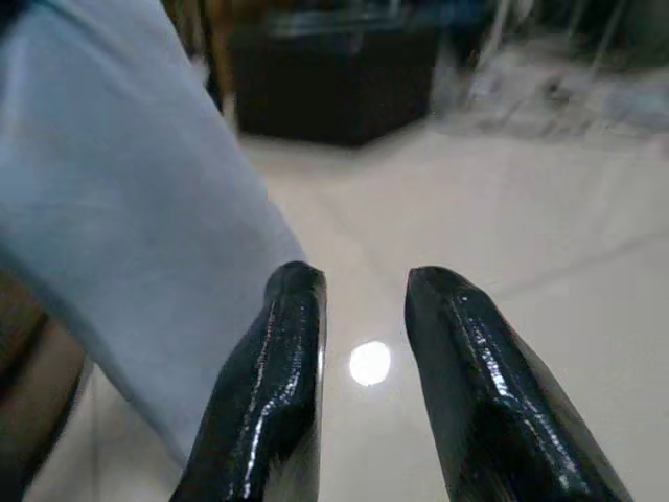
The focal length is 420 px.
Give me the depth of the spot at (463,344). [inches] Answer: 2.6 inches
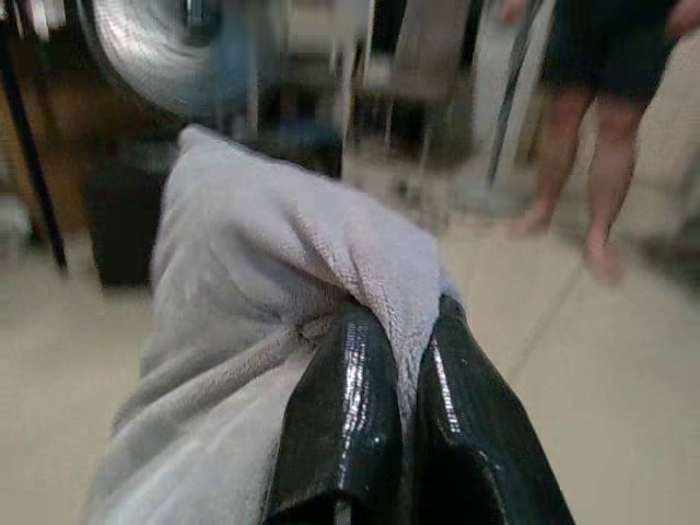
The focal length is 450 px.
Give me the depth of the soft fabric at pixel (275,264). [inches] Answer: 4.4 inches
